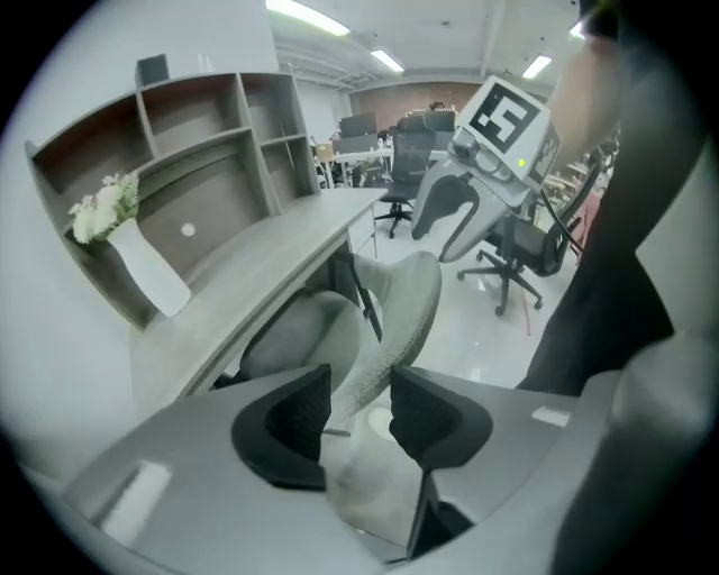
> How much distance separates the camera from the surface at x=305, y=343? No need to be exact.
Its depth is about 0.52 m.
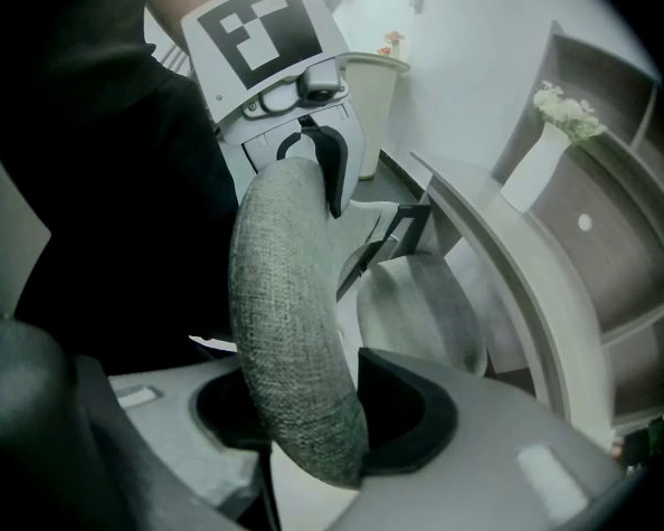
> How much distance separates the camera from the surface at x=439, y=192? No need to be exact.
Its depth is about 0.38 m.
